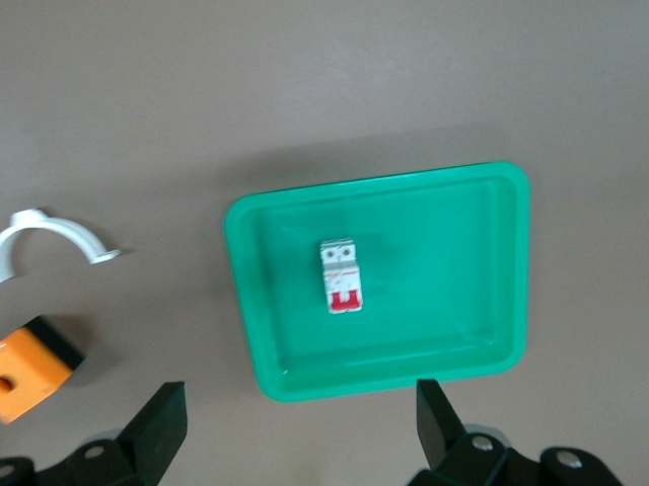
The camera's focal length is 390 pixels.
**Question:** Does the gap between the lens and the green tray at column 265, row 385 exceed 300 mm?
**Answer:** yes

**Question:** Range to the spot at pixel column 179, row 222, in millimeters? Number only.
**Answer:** 443

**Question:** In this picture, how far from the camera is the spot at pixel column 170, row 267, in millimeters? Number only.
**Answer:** 459

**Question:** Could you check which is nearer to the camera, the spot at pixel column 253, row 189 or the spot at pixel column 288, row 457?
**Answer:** spot at pixel column 253, row 189

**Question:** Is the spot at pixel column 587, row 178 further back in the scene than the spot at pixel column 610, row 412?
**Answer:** no

